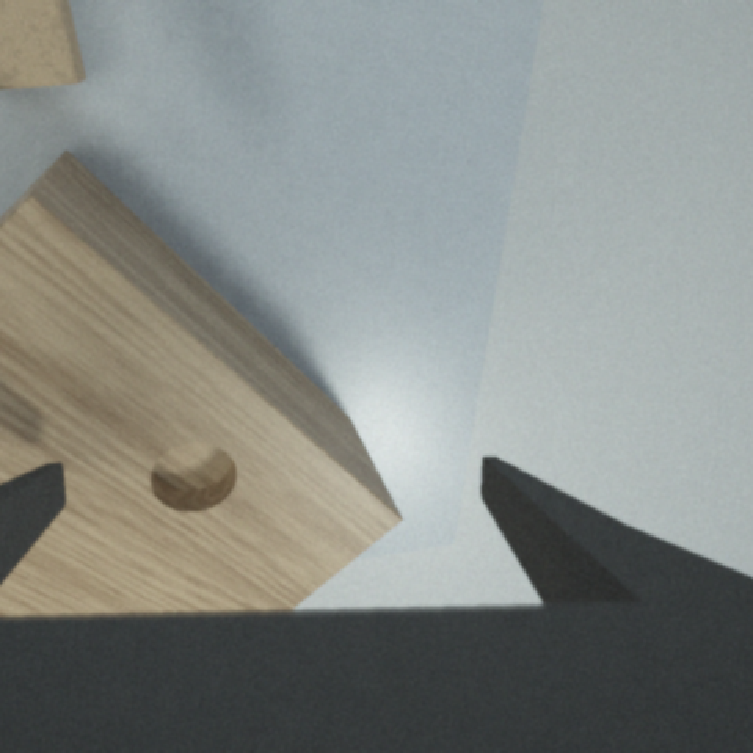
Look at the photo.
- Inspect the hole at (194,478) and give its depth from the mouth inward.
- 1 centimetre
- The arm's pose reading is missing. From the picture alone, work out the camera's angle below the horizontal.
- 56 degrees
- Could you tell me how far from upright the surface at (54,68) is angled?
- 90 degrees
